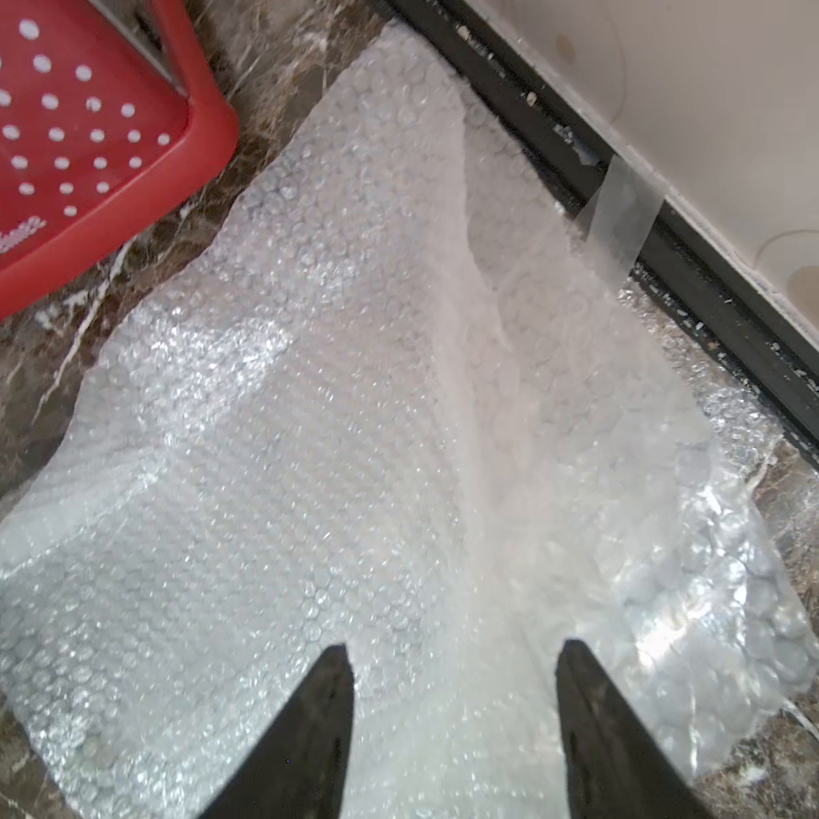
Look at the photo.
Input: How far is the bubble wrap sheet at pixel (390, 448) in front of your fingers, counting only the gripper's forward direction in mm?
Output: Approximately 174 mm
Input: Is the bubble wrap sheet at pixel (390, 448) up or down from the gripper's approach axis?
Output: Down
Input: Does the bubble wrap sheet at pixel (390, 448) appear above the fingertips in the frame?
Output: Yes
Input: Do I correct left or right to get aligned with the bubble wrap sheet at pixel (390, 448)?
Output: Left
